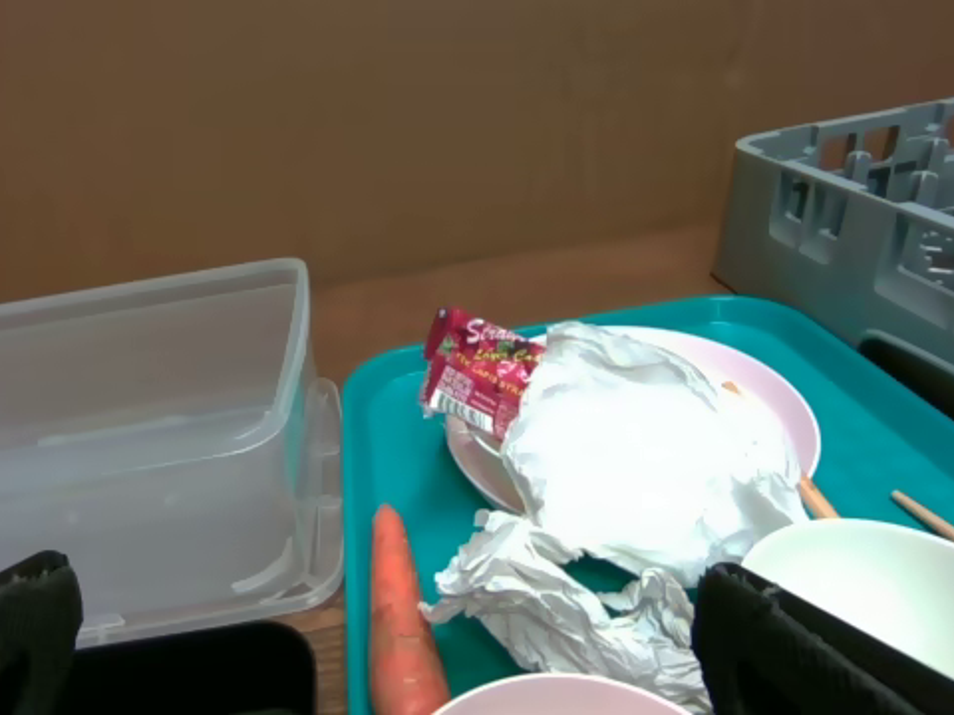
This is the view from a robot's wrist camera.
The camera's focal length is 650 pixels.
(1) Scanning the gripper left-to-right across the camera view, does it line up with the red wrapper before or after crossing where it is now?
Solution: After.
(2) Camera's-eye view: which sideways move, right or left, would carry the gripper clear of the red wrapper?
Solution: Left.
